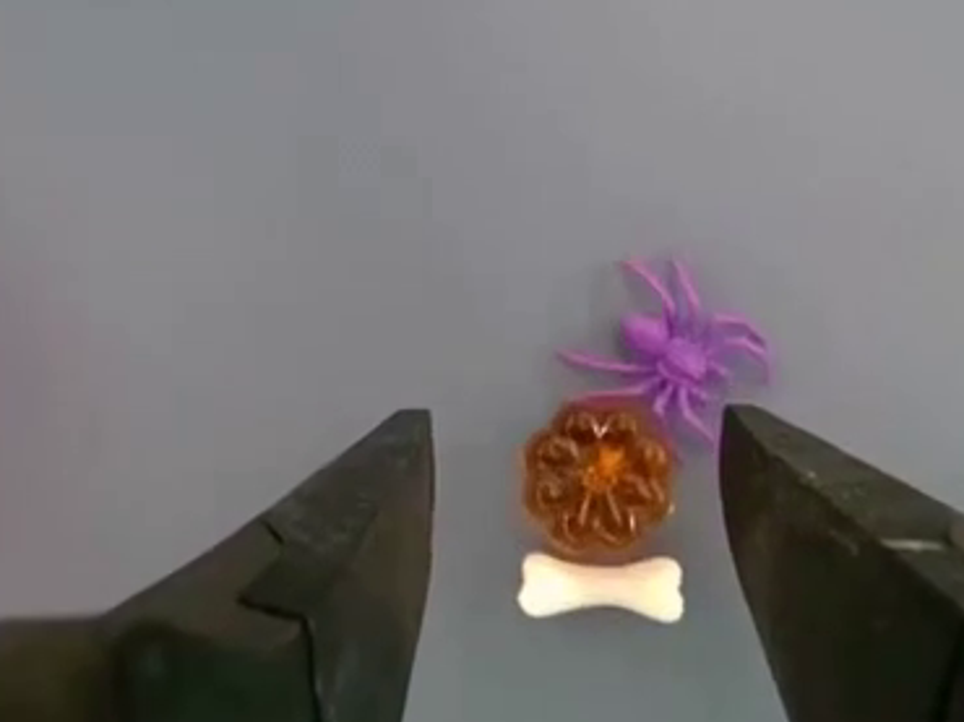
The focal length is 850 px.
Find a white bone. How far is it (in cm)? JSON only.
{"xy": [566, 587], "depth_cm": 12.9}
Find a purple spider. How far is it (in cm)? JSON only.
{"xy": [681, 340], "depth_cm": 13.8}
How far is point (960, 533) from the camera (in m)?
0.073
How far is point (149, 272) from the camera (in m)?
0.142
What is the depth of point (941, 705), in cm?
6.2
